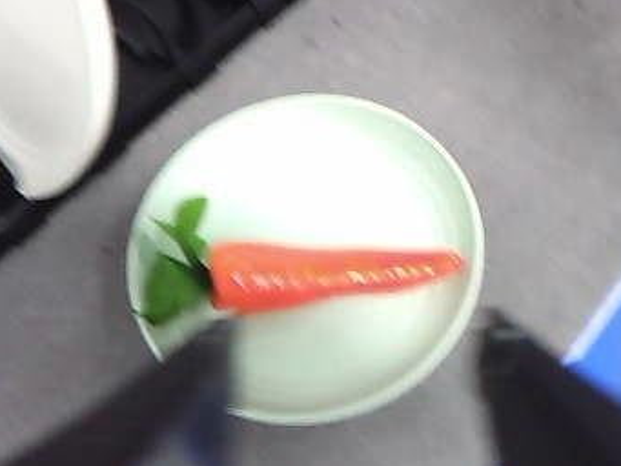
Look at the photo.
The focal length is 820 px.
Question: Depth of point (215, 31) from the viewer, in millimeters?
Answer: 538 mm

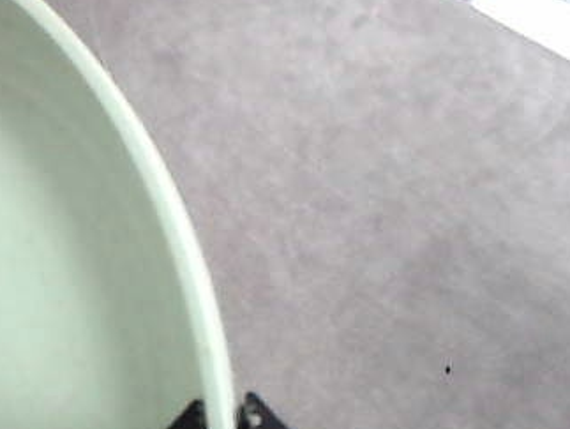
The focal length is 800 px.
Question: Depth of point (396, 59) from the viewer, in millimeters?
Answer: 608 mm

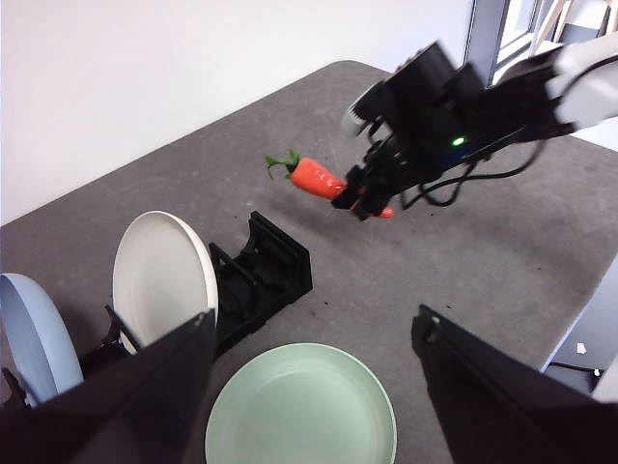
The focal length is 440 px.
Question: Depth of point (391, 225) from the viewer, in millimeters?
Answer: 701 mm

